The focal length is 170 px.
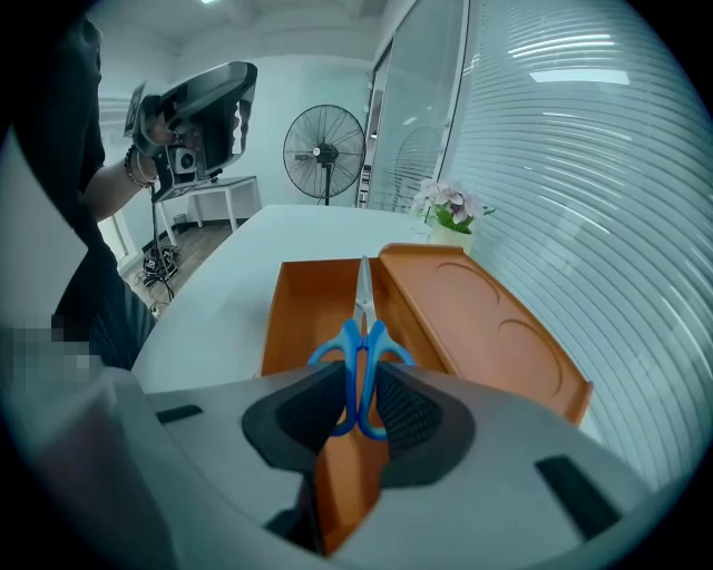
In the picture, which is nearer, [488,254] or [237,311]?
[237,311]

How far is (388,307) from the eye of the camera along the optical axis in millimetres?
214

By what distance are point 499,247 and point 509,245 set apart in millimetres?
31

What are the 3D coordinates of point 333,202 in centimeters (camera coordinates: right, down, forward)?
(-37.8, -110.9, 220.6)

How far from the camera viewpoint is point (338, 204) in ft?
7.316

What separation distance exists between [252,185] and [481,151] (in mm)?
2894

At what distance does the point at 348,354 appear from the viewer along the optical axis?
10.6 centimetres

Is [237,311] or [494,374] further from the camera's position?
[237,311]

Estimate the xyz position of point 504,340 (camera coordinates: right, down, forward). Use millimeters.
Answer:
(131, 54, 121)

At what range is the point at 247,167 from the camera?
1.940m

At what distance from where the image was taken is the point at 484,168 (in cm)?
34.6

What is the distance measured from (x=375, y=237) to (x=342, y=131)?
1.261m

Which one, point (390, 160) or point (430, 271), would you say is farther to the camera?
point (390, 160)

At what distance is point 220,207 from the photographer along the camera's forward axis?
2.263m

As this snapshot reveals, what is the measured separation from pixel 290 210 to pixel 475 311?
58.7 cm

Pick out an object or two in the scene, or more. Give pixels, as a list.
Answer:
- scissors (362,333)

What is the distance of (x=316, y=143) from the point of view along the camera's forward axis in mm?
1113

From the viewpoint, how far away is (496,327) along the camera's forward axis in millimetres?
132
